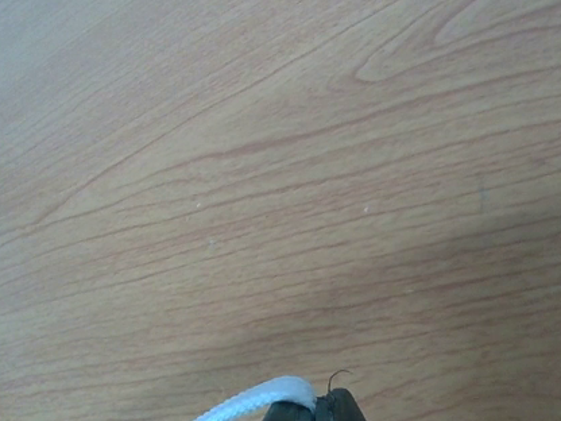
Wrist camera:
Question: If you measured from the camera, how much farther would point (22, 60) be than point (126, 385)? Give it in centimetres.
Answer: The gap is 12.4 cm.

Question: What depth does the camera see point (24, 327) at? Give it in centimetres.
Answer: Roughly 23.2 cm.

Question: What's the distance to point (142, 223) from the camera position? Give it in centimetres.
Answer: 20.9 cm from the camera.

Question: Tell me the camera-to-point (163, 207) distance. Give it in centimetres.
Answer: About 20.4 cm from the camera.

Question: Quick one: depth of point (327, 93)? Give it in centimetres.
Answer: It's roughly 17.6 cm from the lens.

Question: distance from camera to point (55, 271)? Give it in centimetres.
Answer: Roughly 23.1 cm from the viewpoint.

